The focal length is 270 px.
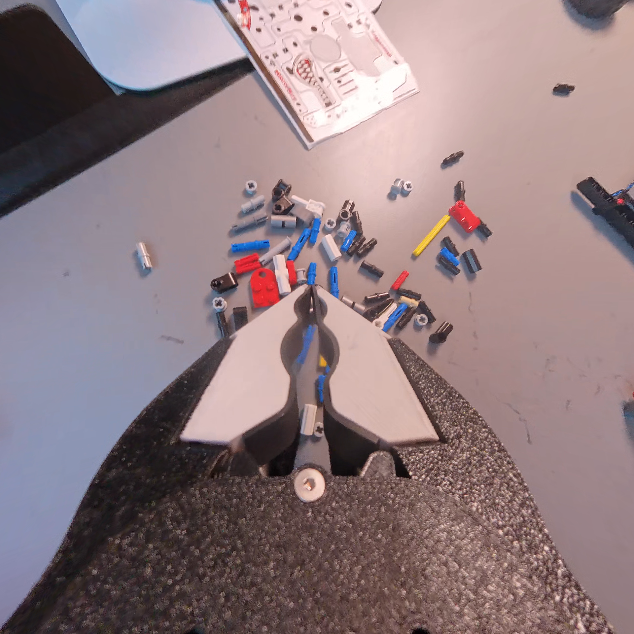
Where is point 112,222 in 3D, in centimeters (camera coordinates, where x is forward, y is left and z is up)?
(16.2, 12.5, 5.8)

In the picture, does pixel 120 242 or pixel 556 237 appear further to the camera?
pixel 556 237

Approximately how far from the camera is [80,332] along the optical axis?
0.15m

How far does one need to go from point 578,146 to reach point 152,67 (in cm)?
32.9

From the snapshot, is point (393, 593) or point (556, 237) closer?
point (393, 593)

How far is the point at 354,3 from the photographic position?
205mm

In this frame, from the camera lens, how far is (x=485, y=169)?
0.672 ft

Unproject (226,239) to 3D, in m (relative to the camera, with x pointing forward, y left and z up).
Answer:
(0.170, 0.058, 0.050)

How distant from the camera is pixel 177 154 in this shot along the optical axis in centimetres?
17.4

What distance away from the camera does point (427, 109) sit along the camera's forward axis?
0.21 m

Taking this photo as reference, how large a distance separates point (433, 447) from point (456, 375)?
0.435 feet

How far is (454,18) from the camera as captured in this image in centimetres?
22.2

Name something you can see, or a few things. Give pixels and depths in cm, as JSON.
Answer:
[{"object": "flat red plate", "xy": [263, 291], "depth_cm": 16.6}, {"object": "grey worktop", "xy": [103, 308], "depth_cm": 15.4}, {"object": "sticker sheet", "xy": [329, 61], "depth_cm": 19.5}, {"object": "slim yellow axle", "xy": [430, 238], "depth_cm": 18.5}]

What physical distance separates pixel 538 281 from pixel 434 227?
0.09m

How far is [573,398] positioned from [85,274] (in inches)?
12.87

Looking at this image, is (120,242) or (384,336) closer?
(384,336)

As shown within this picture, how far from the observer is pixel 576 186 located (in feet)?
0.69

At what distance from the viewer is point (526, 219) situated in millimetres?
204
